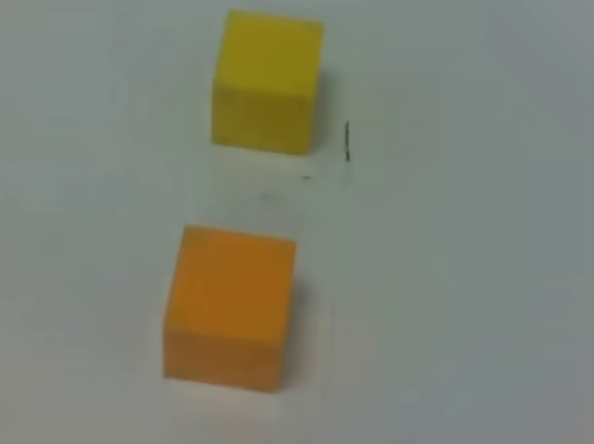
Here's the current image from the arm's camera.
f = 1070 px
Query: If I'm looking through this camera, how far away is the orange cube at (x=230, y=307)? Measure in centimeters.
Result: 36.3
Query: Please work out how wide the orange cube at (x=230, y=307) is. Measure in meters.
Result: 0.042
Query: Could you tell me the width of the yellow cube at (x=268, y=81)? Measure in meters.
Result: 0.040
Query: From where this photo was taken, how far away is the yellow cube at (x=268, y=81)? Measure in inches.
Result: 16.7
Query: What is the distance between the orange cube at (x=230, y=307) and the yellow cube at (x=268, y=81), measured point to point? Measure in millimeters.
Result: 100
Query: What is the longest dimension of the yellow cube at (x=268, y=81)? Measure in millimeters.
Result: 57
